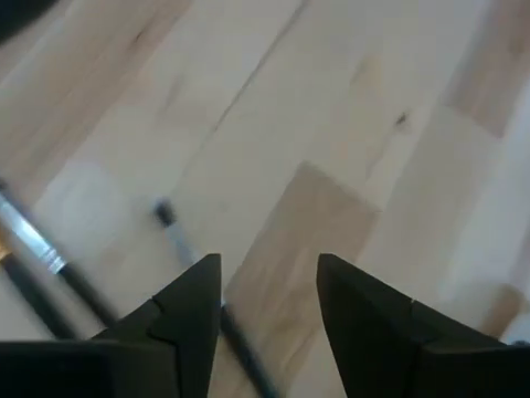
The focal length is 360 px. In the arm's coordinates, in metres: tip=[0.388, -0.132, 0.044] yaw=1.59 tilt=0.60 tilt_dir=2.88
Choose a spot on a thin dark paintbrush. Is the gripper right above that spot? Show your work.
Thin dark paintbrush: pixel (178, 239)
Where the gripper would land: (245, 271)
Gap right in the image ≈ -0.030 m
Gap up in the image ≈ 0.014 m
Image right, in the arm's axes = (cos(yaw), sin(yaw)) = (cos(1.59), sin(1.59)) = (-0.019, 1.000)
Image up, in the arm's axes = (-sin(yaw), cos(yaw)) = (-1.000, -0.019)
Move = gap right × image right + gap up × image up = -0.030 × (-0.019, 1.000) + 0.014 × (-1.000, -0.019) = (-0.013, -0.030) m
Target = tip + move = (0.388, -0.132) + (-0.013, -0.030) = (0.375, -0.162) m
Length of the move = √((-0.013)² + (-0.030)²) = 0.033 m
Lined up (within 0.02 m)? 0.033 ≥ 0.02, so no
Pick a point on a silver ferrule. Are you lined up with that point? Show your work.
Silver ferrule: pixel (24, 230)
Where the gripper would land: (245, 271)
Gap right in the image ≈ -0.093 m
Gap up in the image ≈ 0.016 m
Image right, in the arm's axes = (cos(yaw), sin(yaw)) = (cos(1.59), sin(1.59)) = (-0.019, 1.000)
Image up, in the arm's axes = (-sin(yaw), cos(yaw)) = (-1.000, -0.019)
Move = gap right × image right + gap up × image up = -0.093 × (-0.019, 1.000) + 0.016 × (-1.000, -0.019) = (-0.014, -0.093) m
Target = tip + move = (0.388, -0.132) + (-0.014, -0.093) = (0.374, -0.225) m
Length of the move = √((-0.014)² + (-0.093)²) = 0.094 m
Lined up (within 0.02 m)? 0.094 ≥ 0.02, so no
